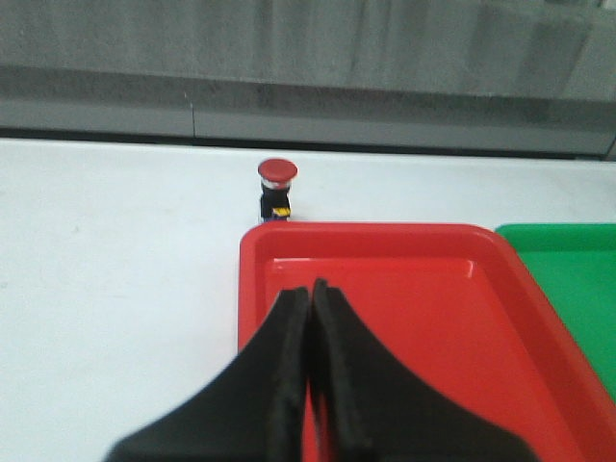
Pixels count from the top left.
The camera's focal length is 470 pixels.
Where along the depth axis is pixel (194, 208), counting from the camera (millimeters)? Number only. 515
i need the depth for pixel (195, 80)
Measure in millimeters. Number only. 565
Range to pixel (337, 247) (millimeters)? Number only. 464
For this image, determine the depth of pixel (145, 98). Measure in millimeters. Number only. 574
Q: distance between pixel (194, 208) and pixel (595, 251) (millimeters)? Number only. 440
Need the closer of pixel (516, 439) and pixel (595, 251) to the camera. pixel (516, 439)
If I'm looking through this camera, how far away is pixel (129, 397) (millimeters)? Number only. 336
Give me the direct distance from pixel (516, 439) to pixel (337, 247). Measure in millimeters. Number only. 403
